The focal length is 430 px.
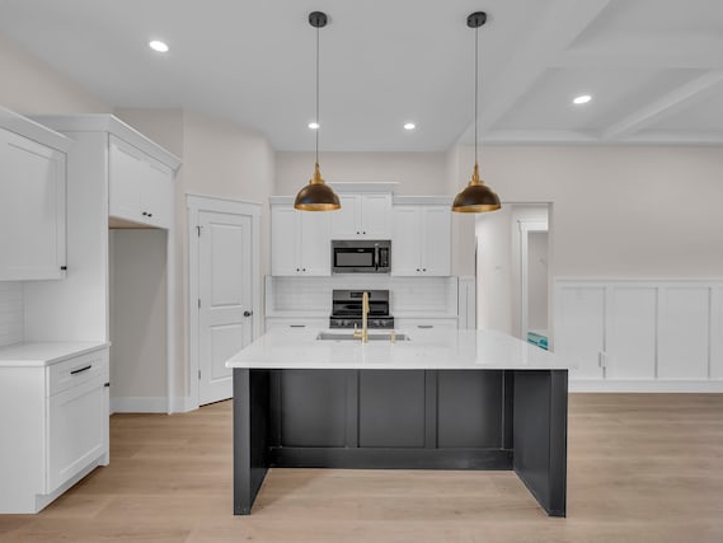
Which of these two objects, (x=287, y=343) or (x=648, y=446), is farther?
(x=648, y=446)

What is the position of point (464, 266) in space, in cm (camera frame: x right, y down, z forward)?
(122, -6, 513)

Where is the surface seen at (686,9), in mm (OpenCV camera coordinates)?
(1951, -1571, 2627)

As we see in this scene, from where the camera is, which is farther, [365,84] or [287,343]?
[365,84]

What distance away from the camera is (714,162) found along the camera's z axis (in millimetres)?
5014

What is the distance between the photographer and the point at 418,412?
2.93 m

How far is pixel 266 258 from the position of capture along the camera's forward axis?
16.6 ft

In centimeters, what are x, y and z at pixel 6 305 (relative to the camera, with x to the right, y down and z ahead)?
(-232, 22, 277)

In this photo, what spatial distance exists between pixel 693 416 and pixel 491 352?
2.95 meters

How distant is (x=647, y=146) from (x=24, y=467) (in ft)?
20.7

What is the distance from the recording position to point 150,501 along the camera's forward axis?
8.30ft

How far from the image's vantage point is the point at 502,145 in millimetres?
5010

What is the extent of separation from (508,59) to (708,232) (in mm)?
3562

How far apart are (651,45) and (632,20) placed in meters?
0.30

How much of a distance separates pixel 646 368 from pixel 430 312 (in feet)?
8.09

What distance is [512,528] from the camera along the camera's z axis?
90.5 inches

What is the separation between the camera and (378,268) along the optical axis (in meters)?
5.22

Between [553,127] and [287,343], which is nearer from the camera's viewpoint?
[287,343]

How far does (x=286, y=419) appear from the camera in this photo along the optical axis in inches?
117

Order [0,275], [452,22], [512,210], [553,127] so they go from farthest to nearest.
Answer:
[512,210]
[553,127]
[452,22]
[0,275]

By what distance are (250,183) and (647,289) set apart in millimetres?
4628

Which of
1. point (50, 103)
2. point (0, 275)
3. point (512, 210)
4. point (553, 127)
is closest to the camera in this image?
point (0, 275)

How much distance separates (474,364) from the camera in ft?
7.43
